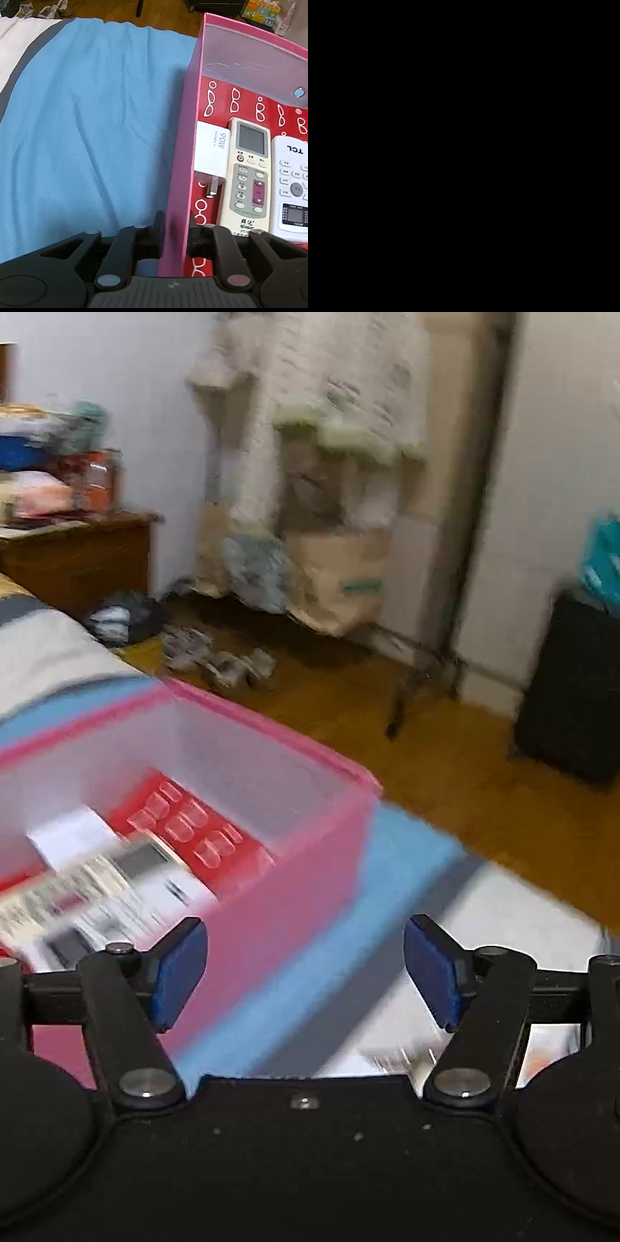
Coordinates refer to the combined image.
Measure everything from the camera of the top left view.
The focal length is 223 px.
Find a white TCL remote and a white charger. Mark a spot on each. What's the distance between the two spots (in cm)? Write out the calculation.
White TCL remote: pixel (294, 186), depth ≈ 21.8 cm
White charger: pixel (210, 153), depth ≈ 20.6 cm
Gap across the image ≈ 10.5 cm
Depth gap = 21.8 − 20.6 = 1.2 cm
Straight-line distance = √(gap across the image² + depth gap²) = √(10.5² + 1.2²) = 10.6 cm
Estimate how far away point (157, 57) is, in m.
0.299
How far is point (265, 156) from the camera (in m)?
0.230
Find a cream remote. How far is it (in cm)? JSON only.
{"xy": [248, 174], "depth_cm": 21.2}
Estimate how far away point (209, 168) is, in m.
0.199
